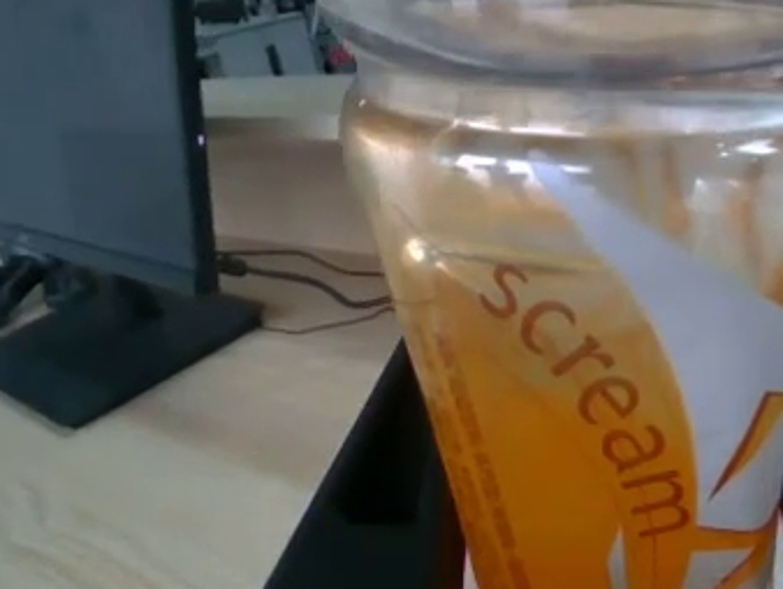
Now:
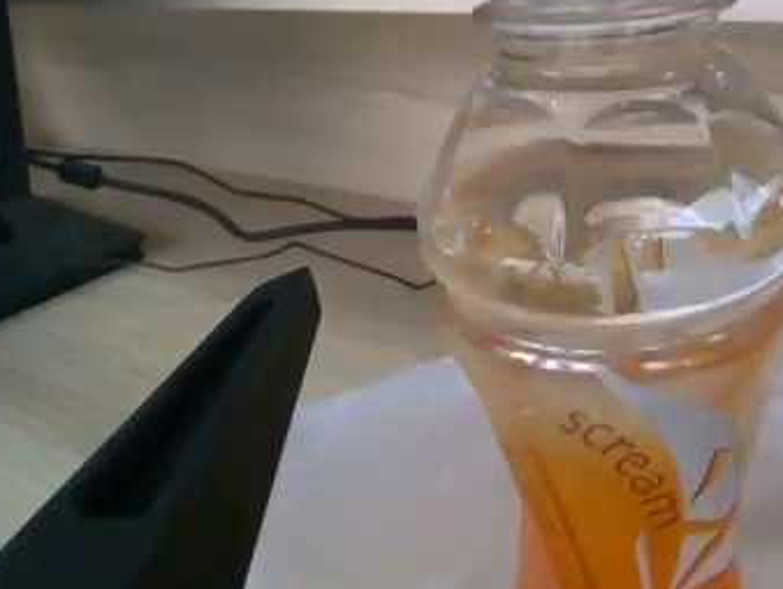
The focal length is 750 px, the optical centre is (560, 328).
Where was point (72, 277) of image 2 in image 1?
[215, 342]
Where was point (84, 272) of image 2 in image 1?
[222, 338]
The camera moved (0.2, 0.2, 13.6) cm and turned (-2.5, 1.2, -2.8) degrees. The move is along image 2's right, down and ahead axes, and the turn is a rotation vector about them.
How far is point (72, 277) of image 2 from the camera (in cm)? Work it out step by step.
In image 1: (215, 342)
Lens distortion: small
Without the rotation = (215, 342) rotated by (2.5, -1.2, 2.8) degrees = (196, 292)
Disparity in x = 196 - 72 = 124 px
Pixels from centre = 196 - 560 = -364 px
Depth = (focal length * move right - pixels from centre * move ahead) / disparity = (750 * 0.2 - (-364) * 13.6) / 124 = (150 - (-4950.4)) / 124 = 5100.4 / 124 = 41.1 cm
